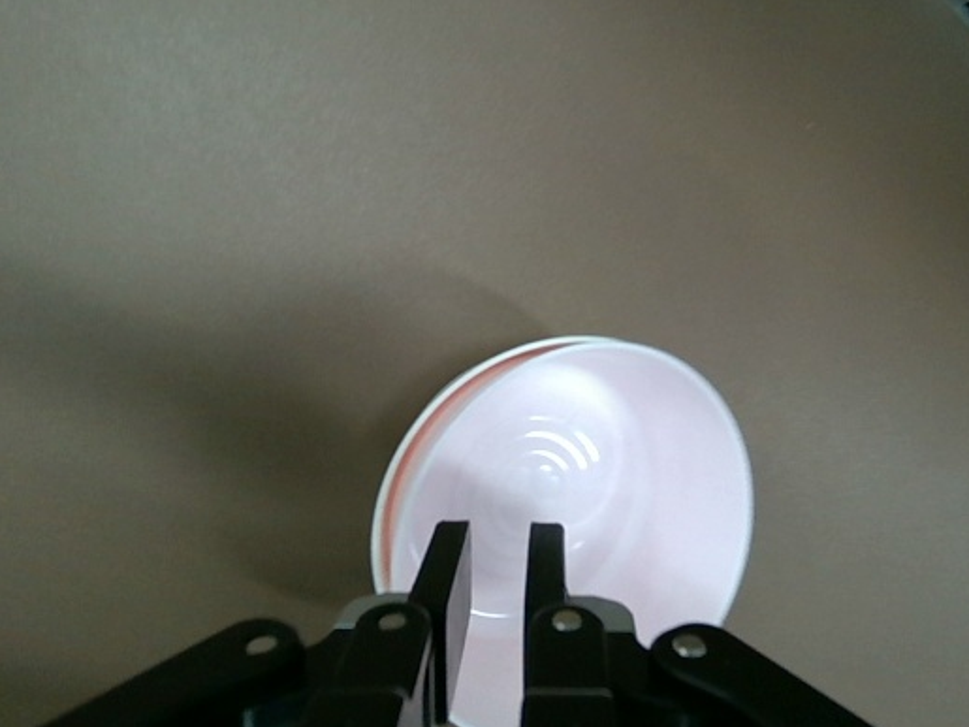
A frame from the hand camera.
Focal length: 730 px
1. In gripper-forward terms, how far away is the pink bowl near (599, 469) from the tips?
a) 36.5 cm
b) 70.1 cm
c) 19.0 cm
d) 9.9 cm
d
2. For alignment with the pink bowl near (599, 469), what lateral step should the arm take?
a) 2.9 cm to the left
b) 2.9 cm to the right
b
